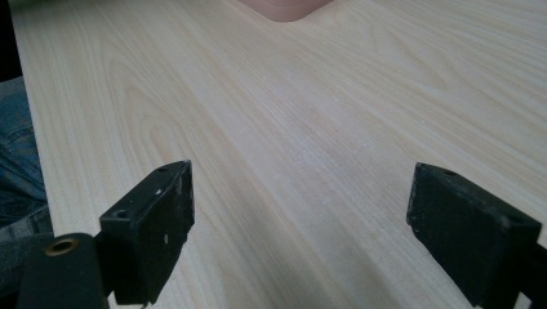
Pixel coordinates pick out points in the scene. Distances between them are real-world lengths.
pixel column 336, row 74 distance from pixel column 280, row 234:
11.8 cm
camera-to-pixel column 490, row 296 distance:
6.6 cm
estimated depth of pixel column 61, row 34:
25.7 cm
